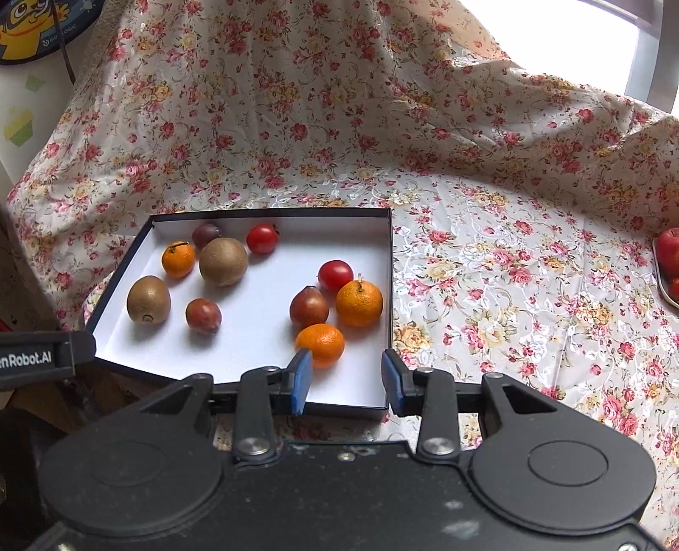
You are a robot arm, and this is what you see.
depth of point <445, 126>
About 419 millimeters.
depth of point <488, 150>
About 406 millimeters.
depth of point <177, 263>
About 329 millimeters.
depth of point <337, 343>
About 251 millimeters.
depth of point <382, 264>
About 334 millimeters.
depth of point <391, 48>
About 371 millimeters.
